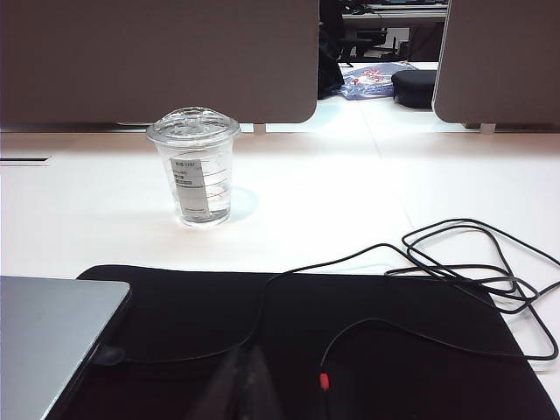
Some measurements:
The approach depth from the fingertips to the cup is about 31.3cm.
